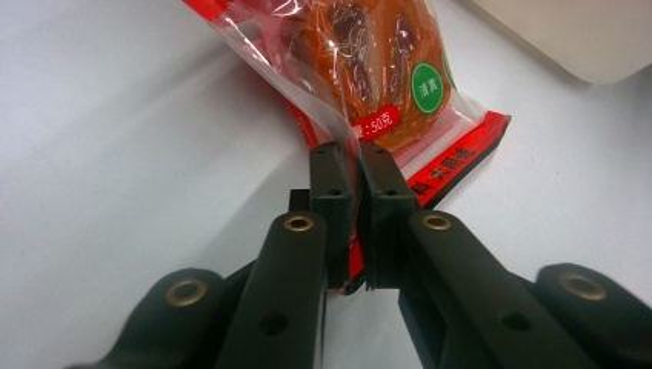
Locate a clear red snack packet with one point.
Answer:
(369, 62)

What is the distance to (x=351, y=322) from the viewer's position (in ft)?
0.321

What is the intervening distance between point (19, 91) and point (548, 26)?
0.720ft

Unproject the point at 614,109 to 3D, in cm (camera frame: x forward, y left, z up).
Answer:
(18.7, -16.3, 4.2)

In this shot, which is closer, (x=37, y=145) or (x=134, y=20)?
(x=37, y=145)

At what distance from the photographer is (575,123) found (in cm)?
17.1

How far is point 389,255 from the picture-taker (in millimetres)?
79

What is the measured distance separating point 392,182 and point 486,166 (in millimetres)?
80

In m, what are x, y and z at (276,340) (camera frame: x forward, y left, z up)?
(0.045, 0.007, -0.021)

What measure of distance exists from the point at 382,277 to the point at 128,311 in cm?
6.4

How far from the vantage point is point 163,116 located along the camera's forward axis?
109mm

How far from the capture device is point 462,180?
13.3cm

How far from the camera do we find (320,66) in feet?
0.303

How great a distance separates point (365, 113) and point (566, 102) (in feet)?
0.476

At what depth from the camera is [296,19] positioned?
9.2 cm

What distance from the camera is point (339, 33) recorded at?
3.66 inches

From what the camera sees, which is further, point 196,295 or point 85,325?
point 85,325

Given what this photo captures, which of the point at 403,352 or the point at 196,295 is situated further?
the point at 403,352
